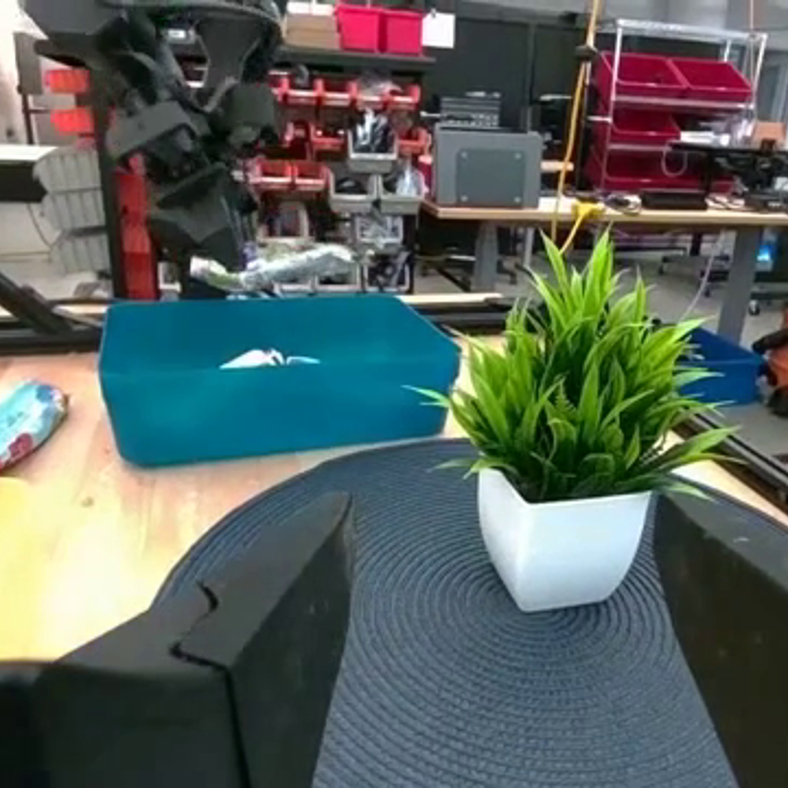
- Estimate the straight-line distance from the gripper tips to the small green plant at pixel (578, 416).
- The fingertips are 21.1 cm from the small green plant at pixel (578, 416).
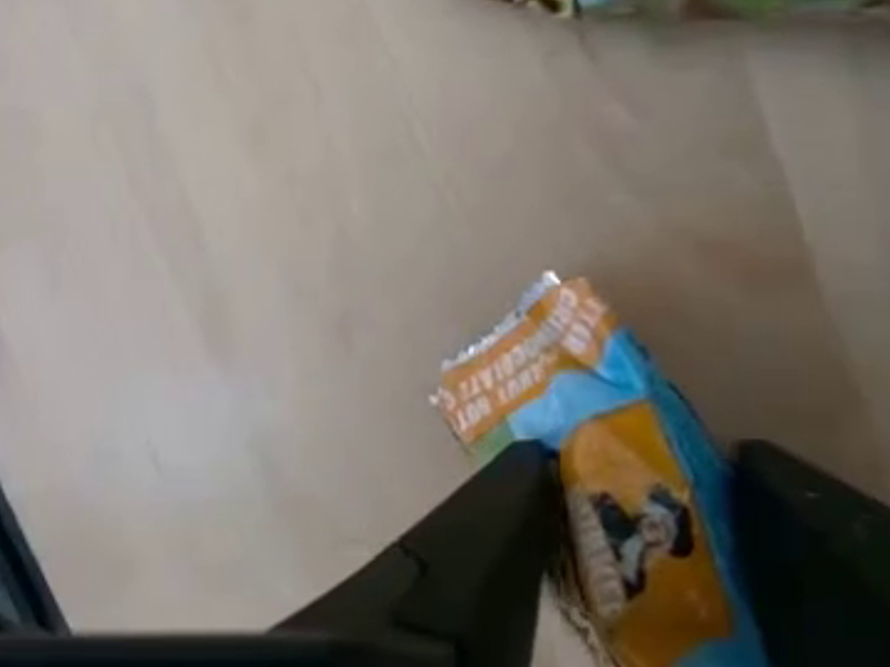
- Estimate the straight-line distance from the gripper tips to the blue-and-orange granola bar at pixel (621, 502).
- The fingertips are 2.1 cm from the blue-and-orange granola bar at pixel (621, 502).
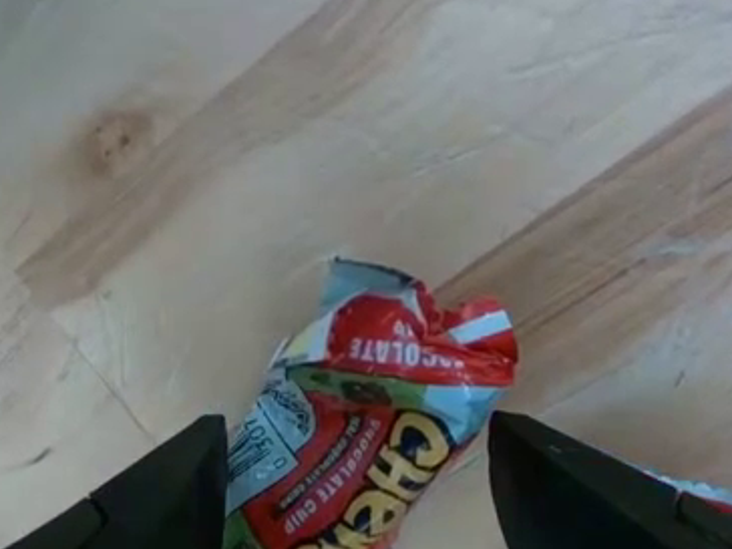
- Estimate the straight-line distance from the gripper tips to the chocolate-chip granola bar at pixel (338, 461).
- The fingertips are 1.4 cm from the chocolate-chip granola bar at pixel (338, 461).
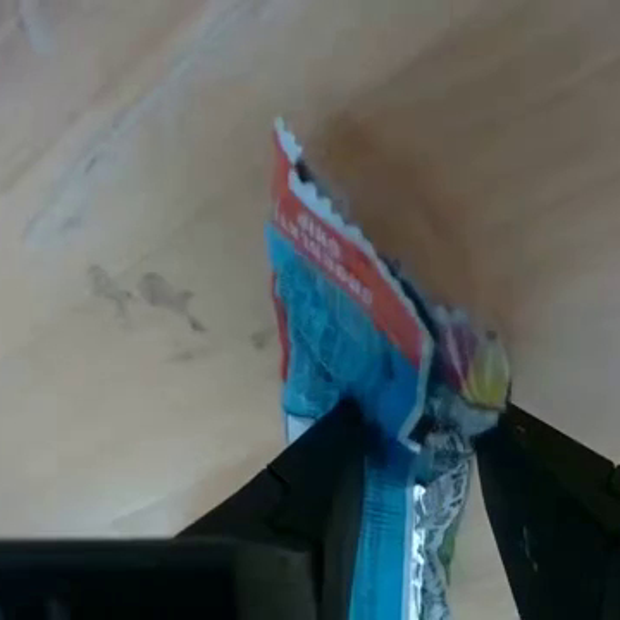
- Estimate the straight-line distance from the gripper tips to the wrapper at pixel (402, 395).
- The fingertips are 2.0 cm from the wrapper at pixel (402, 395).
